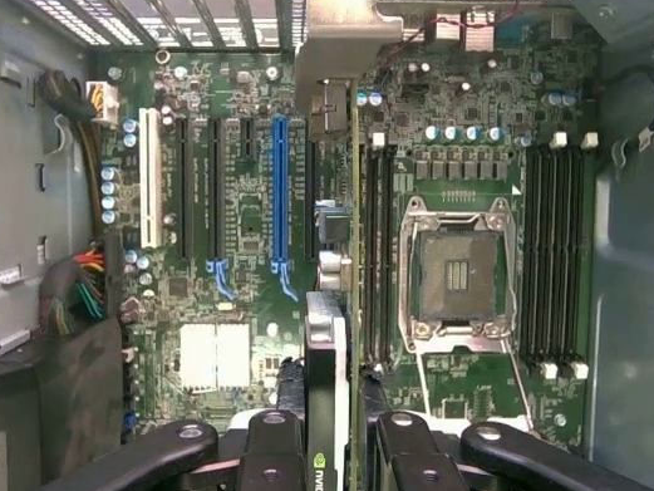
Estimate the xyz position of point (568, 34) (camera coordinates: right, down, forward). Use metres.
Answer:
(0.144, -0.127, 0.296)

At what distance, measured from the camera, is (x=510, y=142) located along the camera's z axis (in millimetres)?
324

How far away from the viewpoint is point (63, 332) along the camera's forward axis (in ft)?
0.81

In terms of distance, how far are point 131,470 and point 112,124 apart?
263mm

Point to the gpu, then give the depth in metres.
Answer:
(328, 362), 0.134 metres

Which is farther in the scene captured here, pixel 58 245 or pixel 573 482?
pixel 58 245

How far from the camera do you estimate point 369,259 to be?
1.058 feet

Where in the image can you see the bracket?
(338,37)

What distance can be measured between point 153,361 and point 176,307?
0.04 meters

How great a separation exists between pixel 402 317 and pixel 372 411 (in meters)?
0.21

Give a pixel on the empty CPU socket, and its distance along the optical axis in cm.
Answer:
[456, 273], 32.9 cm

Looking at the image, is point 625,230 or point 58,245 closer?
point 58,245

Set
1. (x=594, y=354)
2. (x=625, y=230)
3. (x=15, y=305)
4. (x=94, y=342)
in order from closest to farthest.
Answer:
(x=15, y=305) → (x=94, y=342) → (x=625, y=230) → (x=594, y=354)

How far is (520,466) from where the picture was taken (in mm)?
93

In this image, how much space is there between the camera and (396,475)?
0.09m

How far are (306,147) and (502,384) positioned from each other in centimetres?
20.6

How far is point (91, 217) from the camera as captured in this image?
30.8cm

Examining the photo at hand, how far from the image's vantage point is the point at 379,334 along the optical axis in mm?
328

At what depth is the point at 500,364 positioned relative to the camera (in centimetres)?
33.8

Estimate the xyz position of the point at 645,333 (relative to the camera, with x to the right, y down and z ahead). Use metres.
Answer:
(0.182, 0.050, 0.289)

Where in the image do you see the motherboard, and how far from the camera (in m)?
(231,286), 0.321 m
